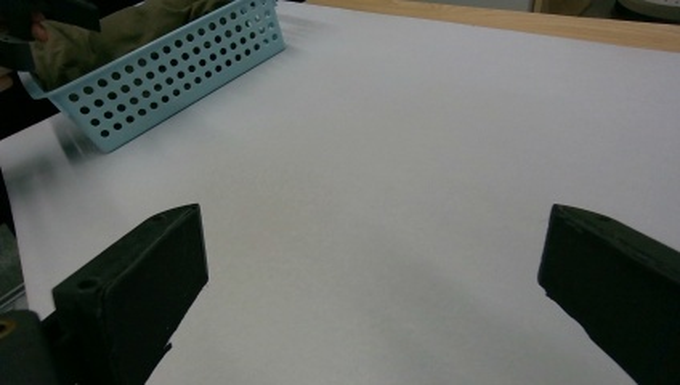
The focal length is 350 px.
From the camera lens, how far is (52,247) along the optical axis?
0.976 ft

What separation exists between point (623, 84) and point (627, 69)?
0.02 metres

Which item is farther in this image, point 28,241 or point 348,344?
point 28,241

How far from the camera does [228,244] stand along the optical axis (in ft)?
0.83

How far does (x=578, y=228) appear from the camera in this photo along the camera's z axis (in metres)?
0.07

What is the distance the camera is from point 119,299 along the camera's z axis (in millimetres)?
60

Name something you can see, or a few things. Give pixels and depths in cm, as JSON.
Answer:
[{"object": "basket", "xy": [175, 72], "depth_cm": 40.3}]

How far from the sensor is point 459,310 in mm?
182

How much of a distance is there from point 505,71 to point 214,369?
1.109ft

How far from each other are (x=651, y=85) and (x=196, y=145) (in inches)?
15.85

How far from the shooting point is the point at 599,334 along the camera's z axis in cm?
7.3

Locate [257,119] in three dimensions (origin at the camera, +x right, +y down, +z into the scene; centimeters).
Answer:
(-8.7, -7.7, 37.0)

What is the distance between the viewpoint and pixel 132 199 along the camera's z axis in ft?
1.05

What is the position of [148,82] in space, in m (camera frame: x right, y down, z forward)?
(-0.214, -0.123, 0.388)

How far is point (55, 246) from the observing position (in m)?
0.30

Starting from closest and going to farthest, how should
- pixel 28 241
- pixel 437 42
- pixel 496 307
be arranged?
pixel 496 307 → pixel 28 241 → pixel 437 42

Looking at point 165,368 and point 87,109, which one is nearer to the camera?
point 165,368

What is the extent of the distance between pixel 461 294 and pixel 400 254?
0.04 meters
